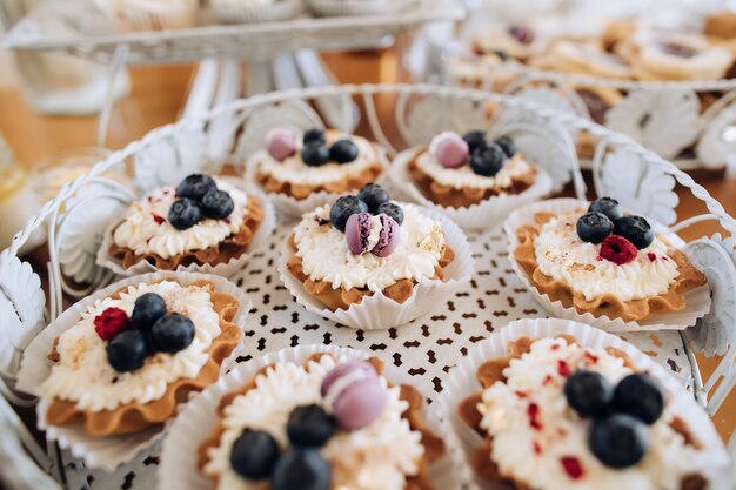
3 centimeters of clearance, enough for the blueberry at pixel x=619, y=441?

Yes.

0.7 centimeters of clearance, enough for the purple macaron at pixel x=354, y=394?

No.

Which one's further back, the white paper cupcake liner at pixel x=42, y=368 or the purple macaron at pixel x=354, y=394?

My answer is the white paper cupcake liner.

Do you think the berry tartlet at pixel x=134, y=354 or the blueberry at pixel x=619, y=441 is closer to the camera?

That's the blueberry.

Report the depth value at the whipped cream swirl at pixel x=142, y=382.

Its depth is about 210 millimeters.

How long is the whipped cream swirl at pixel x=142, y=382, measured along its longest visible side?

It measures roughly 61 millimeters.

